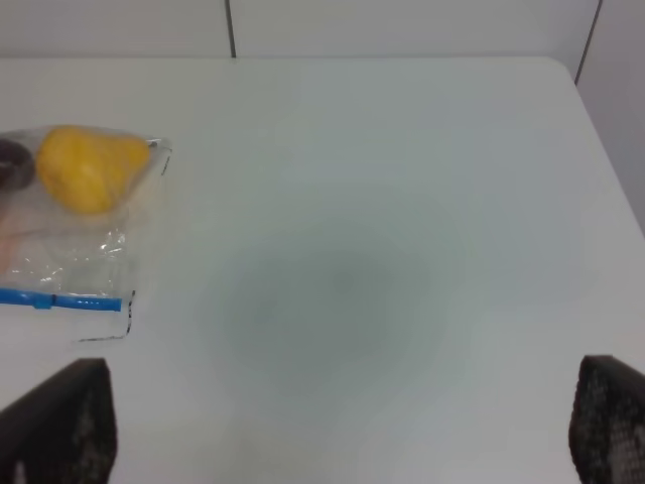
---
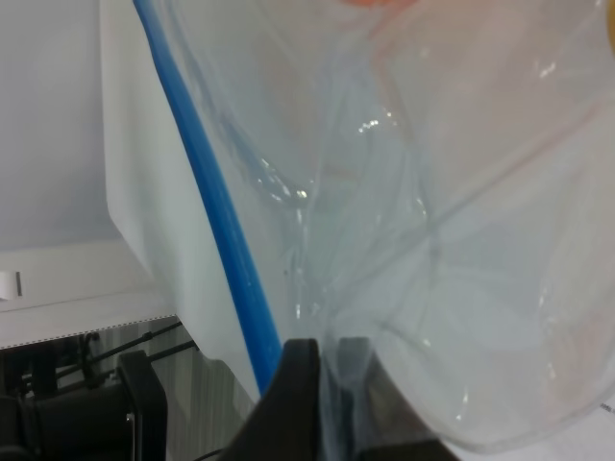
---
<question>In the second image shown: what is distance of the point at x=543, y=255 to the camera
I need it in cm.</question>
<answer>24.3 centimeters</answer>
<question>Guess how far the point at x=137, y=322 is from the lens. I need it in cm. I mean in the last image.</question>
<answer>163.7 centimeters</answer>
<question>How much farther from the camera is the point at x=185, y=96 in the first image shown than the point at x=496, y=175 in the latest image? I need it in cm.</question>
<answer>40.5 centimeters</answer>
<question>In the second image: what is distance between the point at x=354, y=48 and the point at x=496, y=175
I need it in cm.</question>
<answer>12.0 centimeters</answer>
